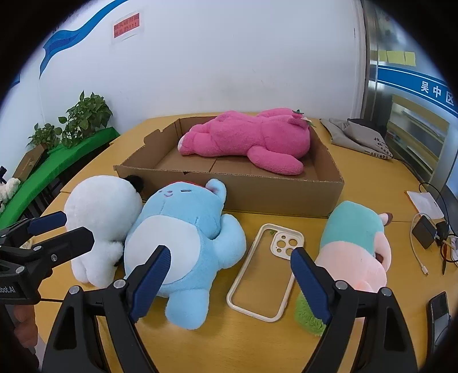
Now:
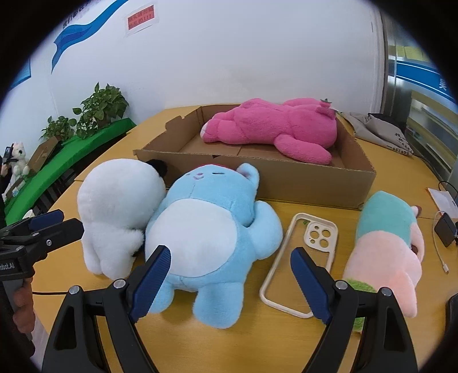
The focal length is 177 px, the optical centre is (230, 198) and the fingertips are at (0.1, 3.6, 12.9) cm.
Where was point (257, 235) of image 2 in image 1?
[221, 247]
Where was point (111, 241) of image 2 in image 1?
[95, 252]
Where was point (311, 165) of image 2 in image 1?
[277, 178]
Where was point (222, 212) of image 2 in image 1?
[188, 226]
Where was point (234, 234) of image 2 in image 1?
[198, 246]
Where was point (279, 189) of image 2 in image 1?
[247, 201]
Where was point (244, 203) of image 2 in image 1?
[210, 218]
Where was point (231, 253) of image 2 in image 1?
[195, 263]
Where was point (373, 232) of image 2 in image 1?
[333, 242]
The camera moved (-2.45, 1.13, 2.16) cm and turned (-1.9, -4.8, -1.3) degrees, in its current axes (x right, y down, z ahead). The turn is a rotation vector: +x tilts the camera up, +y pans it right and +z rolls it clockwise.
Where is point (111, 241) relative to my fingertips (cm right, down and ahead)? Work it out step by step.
In image 1: (95, 252)
Lens distortion: too large to triangulate
Depth by eye ~ 19.3 cm
Right of the camera ~ -15.9 cm
Down from the camera ~ 5.7 cm
Offset = (right, down, depth) - fingertips = (-15.9, 5.7, 19.3) - (0.1, 3.6, 12.9) = (-16.0, 2.1, 6.4) cm
Between the fingers? no
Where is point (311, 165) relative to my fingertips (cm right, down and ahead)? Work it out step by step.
In image 1: (277, 178)
Lens distortion: too large to triangulate
Depth by eye ~ 23.0 cm
Right of the camera ~ 11.5 cm
Down from the camera ~ -4.8 cm
Offset = (right, down, depth) - fingertips = (11.5, -4.8, 23.0) - (0.1, 3.6, 12.9) = (11.4, -8.4, 10.1) cm
Between the fingers? no
